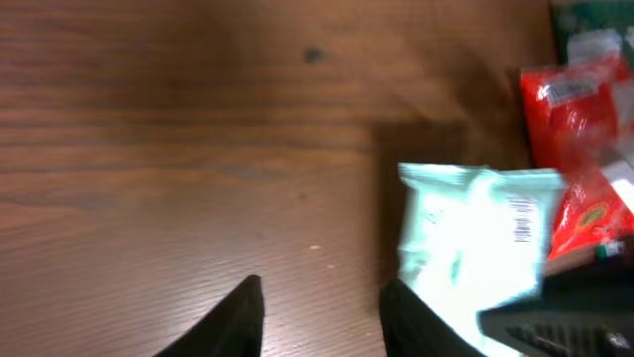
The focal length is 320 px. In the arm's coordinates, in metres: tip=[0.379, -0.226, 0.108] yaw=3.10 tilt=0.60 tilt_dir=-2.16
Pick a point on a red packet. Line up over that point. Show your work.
Red packet: at (570, 149)
Going straight down, the gripper lands at: (255, 239)
Gap right in the picture ≈ 0.242 m
Gap up in the picture ≈ 0.067 m
Picture right, in the arm's axes = (cos(yaw), sin(yaw)) = (cos(3.10), sin(3.10)) = (-0.999, 0.042)
Picture up, in the arm's axes = (-sin(yaw), cos(yaw)) = (-0.042, -0.999)
Move = gap right · picture right + gap up · picture up = 0.242 · (-0.999, 0.042) + 0.067 · (-0.042, -0.999) = (-0.245, -0.057) m
New position = tip + move = (0.379, -0.226) + (-0.245, -0.057) = (0.134, -0.283) m
Distance to move = √((-0.245)² + (-0.057)²) = 0.252 m
Lined up to begin with (within 0.02 m)? 0.252 ≥ 0.02, so no
